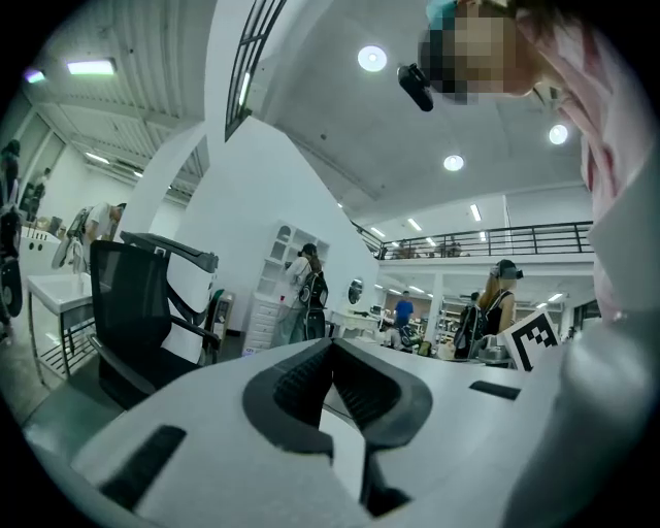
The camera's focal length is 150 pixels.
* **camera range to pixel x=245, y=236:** 2.11 m
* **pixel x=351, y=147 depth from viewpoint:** 4.78 m
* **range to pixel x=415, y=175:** 4.94 m
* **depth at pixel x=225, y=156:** 1.89 m
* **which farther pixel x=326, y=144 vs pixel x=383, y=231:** pixel x=383, y=231
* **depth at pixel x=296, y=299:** 1.64 m
